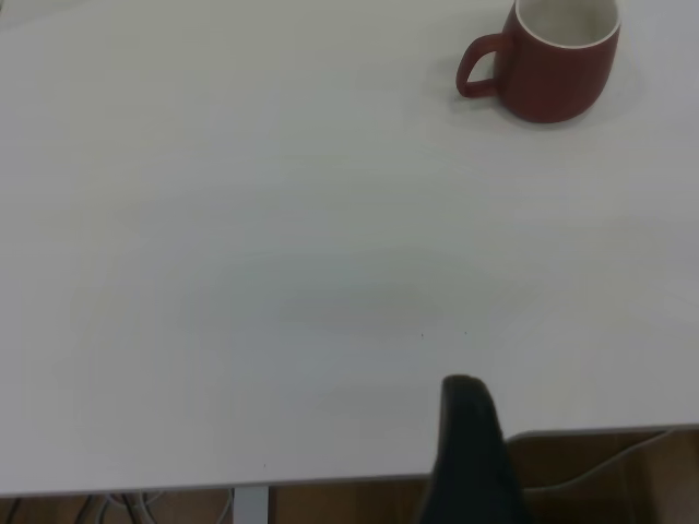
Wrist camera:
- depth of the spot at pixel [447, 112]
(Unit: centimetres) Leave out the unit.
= 58.4
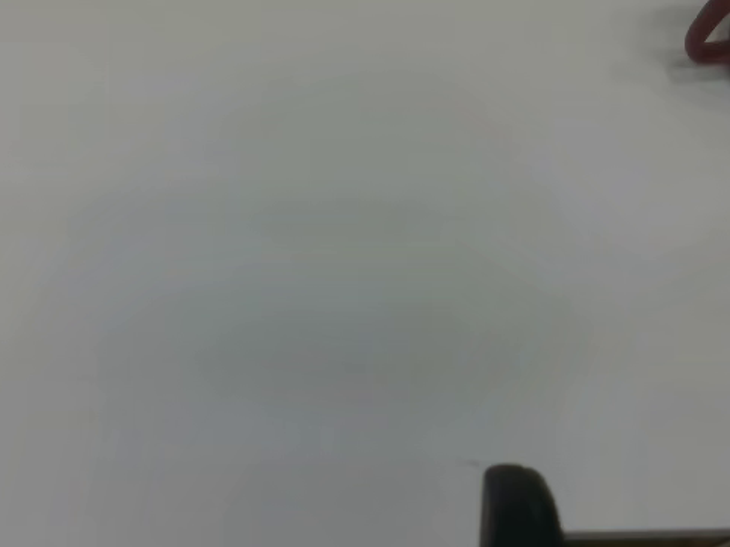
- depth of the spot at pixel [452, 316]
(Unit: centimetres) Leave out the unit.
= 51.6
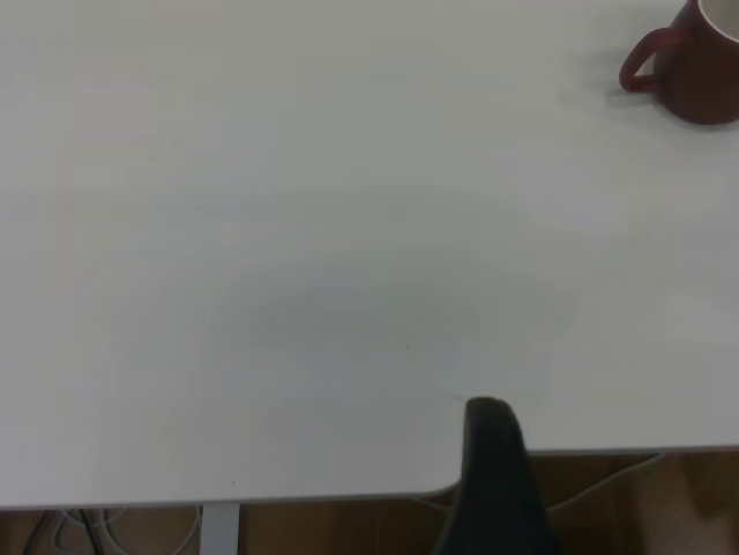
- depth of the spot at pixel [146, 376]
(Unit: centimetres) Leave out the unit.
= 48.4
